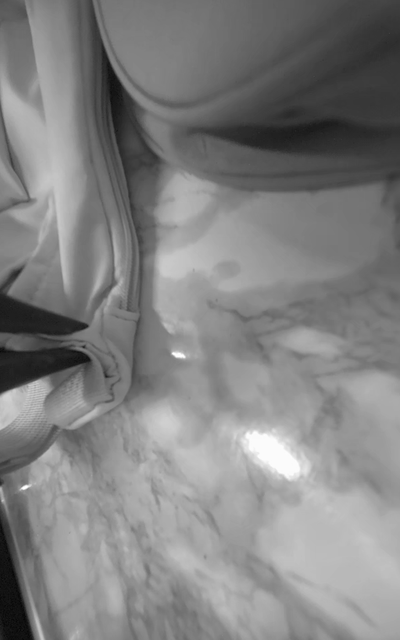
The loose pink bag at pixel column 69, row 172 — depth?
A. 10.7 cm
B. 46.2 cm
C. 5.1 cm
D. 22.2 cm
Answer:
A.
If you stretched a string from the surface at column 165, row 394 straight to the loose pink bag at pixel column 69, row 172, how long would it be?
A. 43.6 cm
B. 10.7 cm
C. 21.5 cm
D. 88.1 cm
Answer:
B.
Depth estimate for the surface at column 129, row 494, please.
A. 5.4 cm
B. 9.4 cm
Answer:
B.
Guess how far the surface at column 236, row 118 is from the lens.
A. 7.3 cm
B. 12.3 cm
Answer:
A.
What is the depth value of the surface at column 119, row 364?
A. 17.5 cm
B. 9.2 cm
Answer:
B.
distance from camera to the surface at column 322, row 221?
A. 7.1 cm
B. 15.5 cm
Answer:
A.
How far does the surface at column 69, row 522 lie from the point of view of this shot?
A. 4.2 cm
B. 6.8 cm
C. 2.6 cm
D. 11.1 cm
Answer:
D.
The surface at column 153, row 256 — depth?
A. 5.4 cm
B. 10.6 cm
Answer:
B.
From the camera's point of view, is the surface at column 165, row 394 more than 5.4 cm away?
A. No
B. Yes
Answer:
B.
